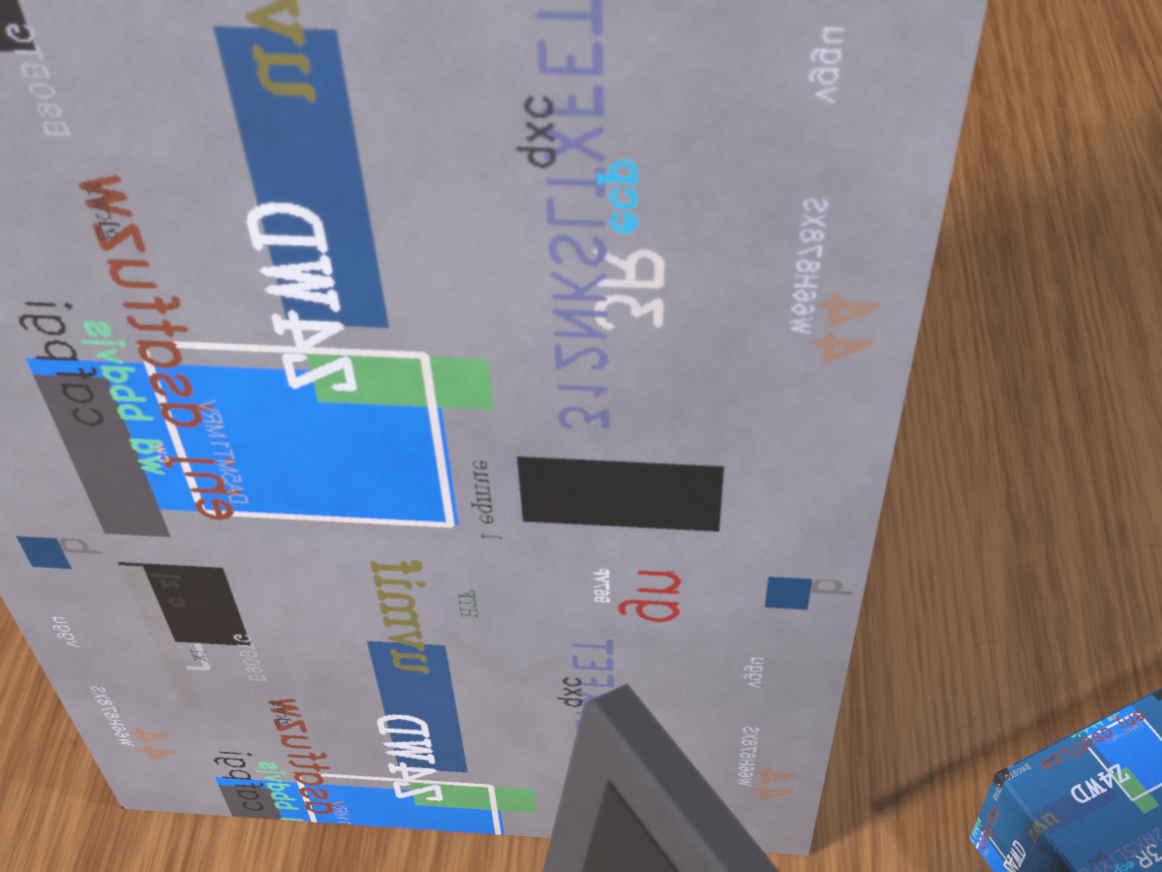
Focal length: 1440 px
the surface at (5, 617) behind the surface at (115, 488) (depth): 161 millimeters.
larger camera distance the surface at (436, 508) or the surface at (899, 142): The surface at (436, 508).
true distance the surface at (89, 109) to the surface at (5, 617): 280 millimeters.
distance camera to the surface at (64, 730): 432 millimeters.
